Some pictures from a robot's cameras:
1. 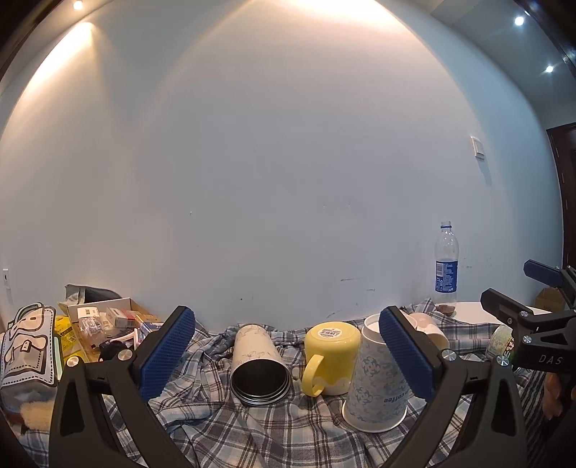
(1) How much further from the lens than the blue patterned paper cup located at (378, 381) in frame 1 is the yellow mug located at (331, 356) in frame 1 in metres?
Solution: 0.081
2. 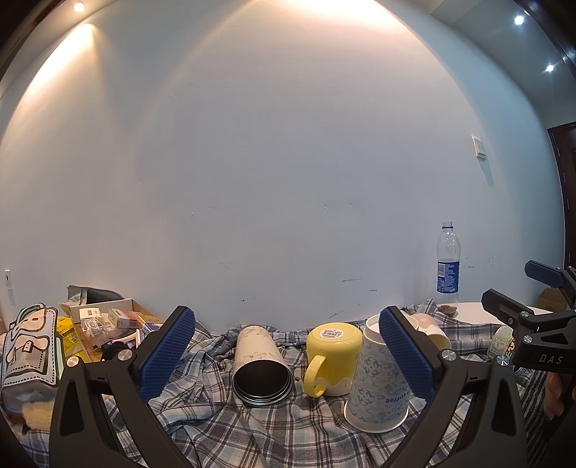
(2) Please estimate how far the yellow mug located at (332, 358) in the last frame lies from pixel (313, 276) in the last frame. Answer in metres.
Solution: 0.262
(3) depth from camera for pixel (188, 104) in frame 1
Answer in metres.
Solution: 0.442
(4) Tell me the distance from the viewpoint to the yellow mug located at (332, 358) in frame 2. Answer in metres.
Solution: 0.257
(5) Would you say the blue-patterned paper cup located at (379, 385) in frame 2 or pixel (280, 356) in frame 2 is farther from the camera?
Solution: pixel (280, 356) in frame 2
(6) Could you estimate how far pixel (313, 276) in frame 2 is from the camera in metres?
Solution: 0.508
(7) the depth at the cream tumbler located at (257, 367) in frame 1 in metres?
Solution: 0.280
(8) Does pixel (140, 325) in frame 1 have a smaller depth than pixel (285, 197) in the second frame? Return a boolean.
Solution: True
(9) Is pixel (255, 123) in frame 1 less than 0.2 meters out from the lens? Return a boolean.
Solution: False
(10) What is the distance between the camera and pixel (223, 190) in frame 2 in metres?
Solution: 0.471
